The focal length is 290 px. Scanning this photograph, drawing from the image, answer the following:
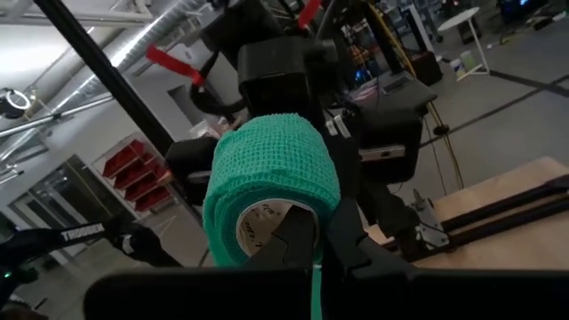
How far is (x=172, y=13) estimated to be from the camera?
13.742 feet

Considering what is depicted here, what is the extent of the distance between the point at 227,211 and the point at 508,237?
725 mm

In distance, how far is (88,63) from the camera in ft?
1.905

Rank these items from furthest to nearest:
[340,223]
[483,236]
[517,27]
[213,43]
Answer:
[517,27], [483,236], [213,43], [340,223]

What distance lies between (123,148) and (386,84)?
192.41 inches

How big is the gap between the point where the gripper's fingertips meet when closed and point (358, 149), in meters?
0.113

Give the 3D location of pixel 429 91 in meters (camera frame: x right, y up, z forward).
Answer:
(0.488, 0.240, 0.974)

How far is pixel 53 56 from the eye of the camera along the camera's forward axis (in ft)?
12.444

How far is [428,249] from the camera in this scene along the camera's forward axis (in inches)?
26.66

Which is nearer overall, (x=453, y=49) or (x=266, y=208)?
(x=266, y=208)

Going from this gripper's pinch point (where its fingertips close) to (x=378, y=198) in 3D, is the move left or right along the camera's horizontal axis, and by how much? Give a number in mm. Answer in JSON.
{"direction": "right", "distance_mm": 196}

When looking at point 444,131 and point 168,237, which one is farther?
point 168,237

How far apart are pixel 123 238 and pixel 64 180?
17.848 ft

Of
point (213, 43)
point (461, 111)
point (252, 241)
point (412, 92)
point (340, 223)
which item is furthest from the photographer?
point (461, 111)

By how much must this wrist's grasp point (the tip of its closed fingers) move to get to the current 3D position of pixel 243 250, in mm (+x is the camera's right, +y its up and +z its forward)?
(-27, -15, 0)

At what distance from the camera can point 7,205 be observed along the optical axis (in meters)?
4.800

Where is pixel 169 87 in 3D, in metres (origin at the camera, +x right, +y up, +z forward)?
(-2.103, 1.329, 5.133)

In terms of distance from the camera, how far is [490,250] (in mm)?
609

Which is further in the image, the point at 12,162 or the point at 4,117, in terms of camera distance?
the point at 12,162

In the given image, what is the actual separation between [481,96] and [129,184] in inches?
208.14

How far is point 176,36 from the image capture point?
4692 millimetres

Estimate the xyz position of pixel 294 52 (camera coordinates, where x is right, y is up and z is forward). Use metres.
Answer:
(0.006, 0.075, 0.197)

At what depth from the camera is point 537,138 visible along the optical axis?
6.189 ft

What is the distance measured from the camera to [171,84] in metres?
5.157

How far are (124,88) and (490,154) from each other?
89.71 inches

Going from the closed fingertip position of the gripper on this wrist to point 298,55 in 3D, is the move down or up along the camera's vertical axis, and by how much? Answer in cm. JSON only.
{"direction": "up", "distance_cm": 9.1}

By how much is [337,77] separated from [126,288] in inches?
8.09
